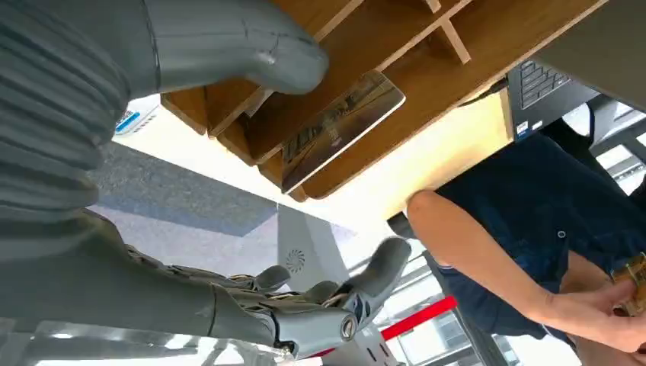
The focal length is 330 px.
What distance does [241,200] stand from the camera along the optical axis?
6.029ft

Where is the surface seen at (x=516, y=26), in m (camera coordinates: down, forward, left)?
(-0.065, 0.134, -0.079)

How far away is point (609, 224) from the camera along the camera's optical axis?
584 mm

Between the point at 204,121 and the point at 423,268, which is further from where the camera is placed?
the point at 423,268

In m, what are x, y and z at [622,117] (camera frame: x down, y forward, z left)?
(-0.601, 2.871, -2.625)

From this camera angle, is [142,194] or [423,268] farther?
[423,268]

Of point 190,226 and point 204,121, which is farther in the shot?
point 190,226

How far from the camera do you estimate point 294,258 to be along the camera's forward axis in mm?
1362

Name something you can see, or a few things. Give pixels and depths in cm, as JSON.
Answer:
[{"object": "card", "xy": [343, 126], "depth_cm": 12.3}]

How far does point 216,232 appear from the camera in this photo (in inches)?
81.55

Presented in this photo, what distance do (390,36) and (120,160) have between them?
4.732ft

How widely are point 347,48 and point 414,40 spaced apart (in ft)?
0.102

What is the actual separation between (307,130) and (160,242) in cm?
207.8

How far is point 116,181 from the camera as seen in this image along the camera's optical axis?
55.02 inches

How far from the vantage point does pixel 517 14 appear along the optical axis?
135 millimetres

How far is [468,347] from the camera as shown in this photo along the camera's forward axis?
10.726 ft

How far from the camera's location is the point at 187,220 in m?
1.839

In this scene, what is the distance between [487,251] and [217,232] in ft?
5.999
